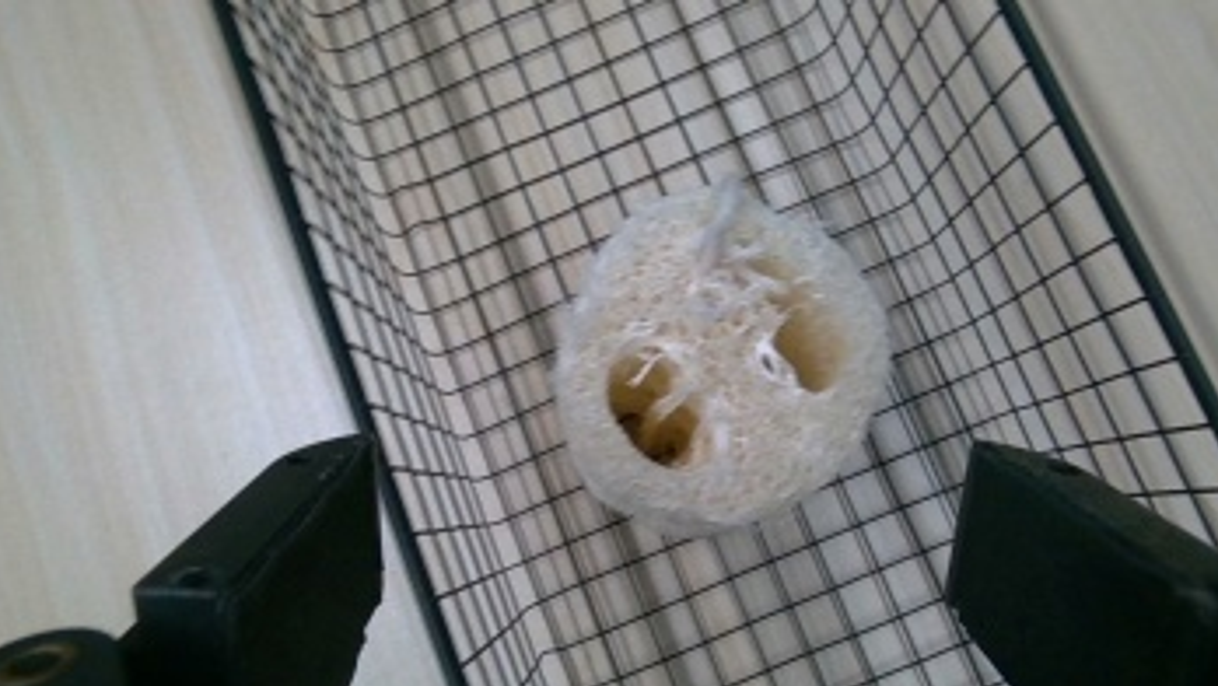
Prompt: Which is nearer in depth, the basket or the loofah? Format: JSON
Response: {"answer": "loofah"}

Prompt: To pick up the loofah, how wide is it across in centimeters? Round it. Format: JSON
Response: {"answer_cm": 6}

